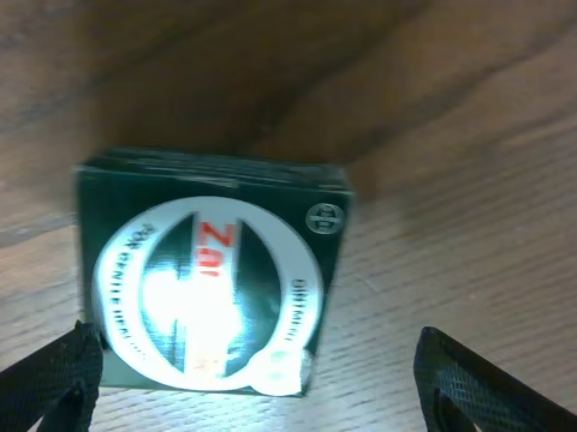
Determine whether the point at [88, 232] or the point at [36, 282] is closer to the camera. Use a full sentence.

Of the point at [88, 232] and the point at [36, 282], the shallower in depth is the point at [88, 232].

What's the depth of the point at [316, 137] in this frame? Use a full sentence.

By my estimate, the point at [316, 137] is 11.1 centimetres from the camera.

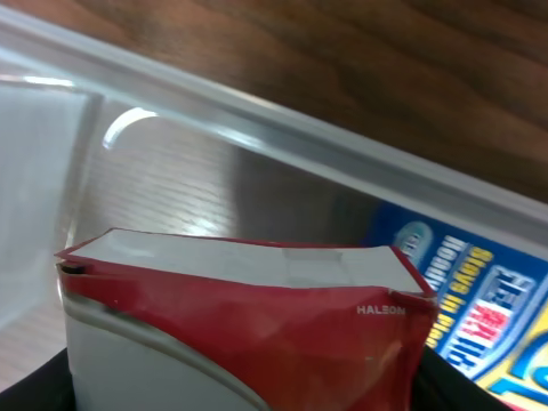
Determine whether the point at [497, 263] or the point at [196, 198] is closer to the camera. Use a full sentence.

Of the point at [497, 263] and the point at [196, 198], the shallower in depth is the point at [497, 263].

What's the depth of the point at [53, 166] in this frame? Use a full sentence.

By my estimate, the point at [53, 166] is 14.8 centimetres from the camera.

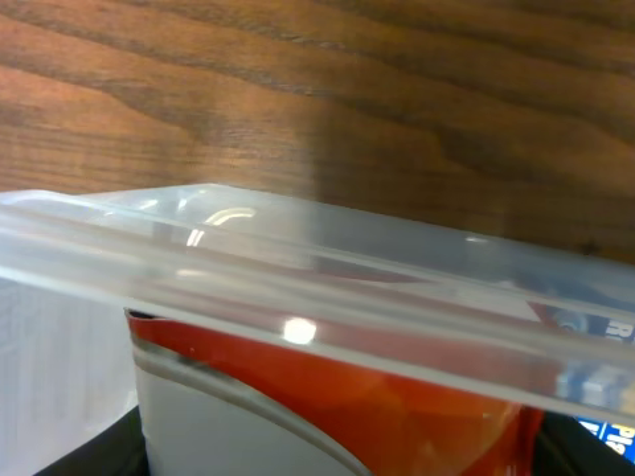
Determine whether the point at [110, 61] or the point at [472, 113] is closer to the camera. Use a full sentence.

Of the point at [110, 61] and the point at [472, 113], the shallower in depth is the point at [472, 113].

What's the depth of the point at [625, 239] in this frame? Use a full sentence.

By my estimate, the point at [625, 239] is 12.0 centimetres from the camera.

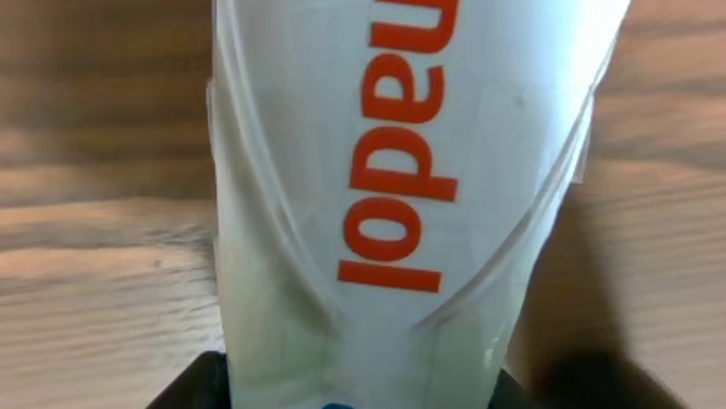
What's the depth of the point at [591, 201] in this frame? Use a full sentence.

By my estimate, the point at [591, 201] is 15.5 centimetres from the camera.

